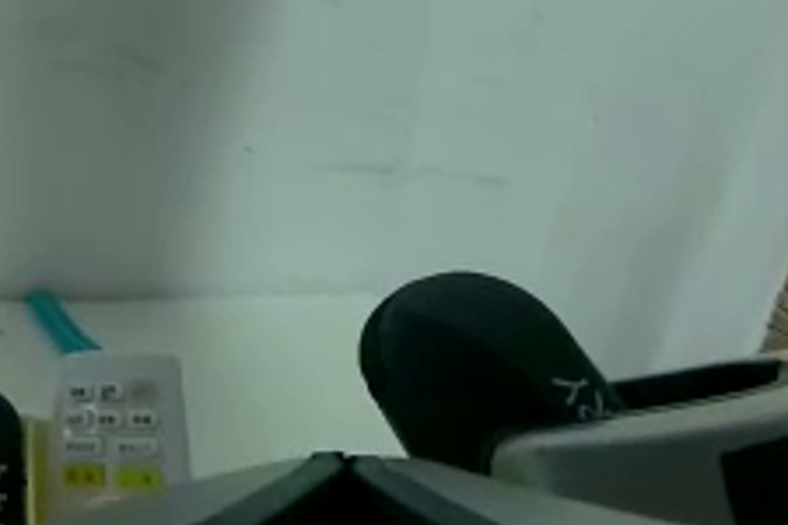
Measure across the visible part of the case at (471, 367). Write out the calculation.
Actual size ≈ 6.4 cm
Edge pixels: (384, 411), (562, 322)
Apparent size = √((562 - 384)² + (411 - 322)²) = 199 px
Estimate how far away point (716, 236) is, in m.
1.167
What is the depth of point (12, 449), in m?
0.138
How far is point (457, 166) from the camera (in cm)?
57.3
